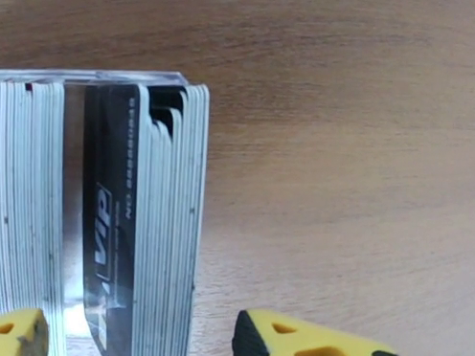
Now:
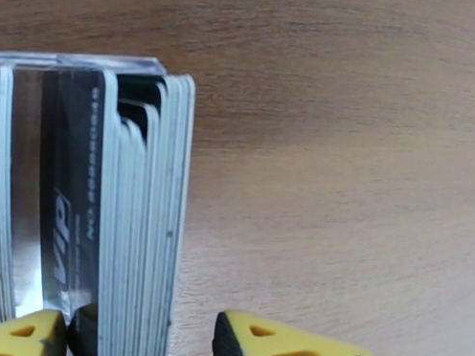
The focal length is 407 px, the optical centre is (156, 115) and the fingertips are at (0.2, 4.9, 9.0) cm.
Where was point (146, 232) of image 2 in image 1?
[173, 208]
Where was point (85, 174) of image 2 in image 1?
[124, 166]
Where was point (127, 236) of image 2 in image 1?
[161, 214]
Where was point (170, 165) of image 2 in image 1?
[192, 154]
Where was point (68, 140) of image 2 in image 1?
[109, 140]
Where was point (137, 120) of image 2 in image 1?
[165, 120]
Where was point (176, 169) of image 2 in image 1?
[196, 158]
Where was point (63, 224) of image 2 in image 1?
[104, 212]
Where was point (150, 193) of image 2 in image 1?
[176, 178]
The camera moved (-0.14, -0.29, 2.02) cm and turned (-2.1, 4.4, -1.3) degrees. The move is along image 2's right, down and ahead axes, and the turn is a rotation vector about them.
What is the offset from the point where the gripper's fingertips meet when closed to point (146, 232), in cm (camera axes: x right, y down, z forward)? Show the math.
In image 1: (173, 208)
Lens distortion: small
Without the rotation = (173, 208) rotated by (2.1, -4.4, 1.3) degrees = (140, 192)
Shift in y = 192 − 232 = -40 px
Pixels from centre = 192 − 115 = 77 px
Depth = (focal length × move down − pixels from centre × move ahead) / shift = (407 × (-0.29) − 77 × 2.02) / (-40) = (-118.03 − 155.54) / (-40) = -273.57 / (-40) = 6.8 cm
Right of the camera = (x − centre x) × depth / focal length = (146 − 156) × 6.8 / 407 = -0.2 cm
Down from the camera = (y − centre y) × depth / focal length = (232 − 115) × 6.8 / 407 = 2.0 cm
From the fingertips = (right, down, depth) − fingertips = (-0.2, 2.0, 6.8) − (0.2, 4.9, 9.0) = (-0.4, -2.9, -2.2) cm
Is that point where the fingertips would close? no
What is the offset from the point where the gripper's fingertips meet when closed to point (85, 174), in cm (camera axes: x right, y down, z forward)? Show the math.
In image 1: (124, 166)
Lens distortion: small
Without the rotation = (124, 166) rotated by (2.1, -4.4, 1.3) degrees = (91, 150)
Shift in y = 150 − 174 = -24 px
Pixels from centre = 150 − 115 = 35 px
Depth = (focal length × move down − pixels from centre × move ahead) / shift = (407 × (-0.29) − 35 × 2.02) / (-24) = (-118.03 − 70.7) / (-24) = -188.73 / (-24) = 7.9 cm
Right of the camera = (x − centre x) × depth / focal length = (85 − 156) × 7.9 / 407 = -1.4 cm
Down from the camera = (y − centre y) × depth / focal length = (174 − 115) × 7.9 / 407 = 1.1 cm
From the fingertips = (right, down, depth) − fingertips = (-1.4, 1.1, 7.9) − (0.2, 4.9, 9.0) = (-1.6, -3.8, -1.1) cm
Is that point where the fingertips would close? no
